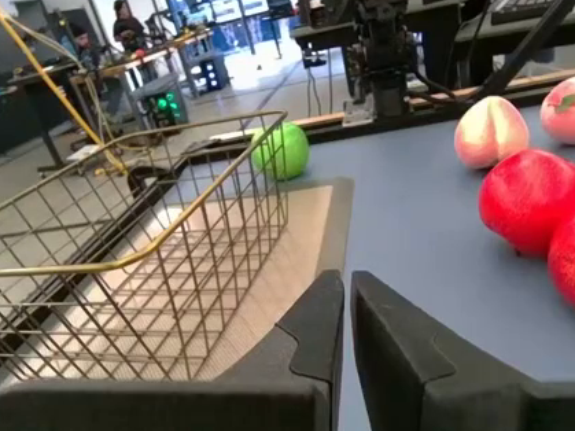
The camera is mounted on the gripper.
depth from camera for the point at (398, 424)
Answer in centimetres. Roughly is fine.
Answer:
7 centimetres
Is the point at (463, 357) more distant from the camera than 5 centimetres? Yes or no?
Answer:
yes
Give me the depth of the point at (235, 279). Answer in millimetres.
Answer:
412 millimetres
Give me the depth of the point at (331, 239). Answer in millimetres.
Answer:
452 millimetres
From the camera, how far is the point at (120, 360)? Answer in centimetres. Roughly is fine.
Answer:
36 centimetres
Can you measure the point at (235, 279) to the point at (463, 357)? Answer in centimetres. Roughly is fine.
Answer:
36 centimetres
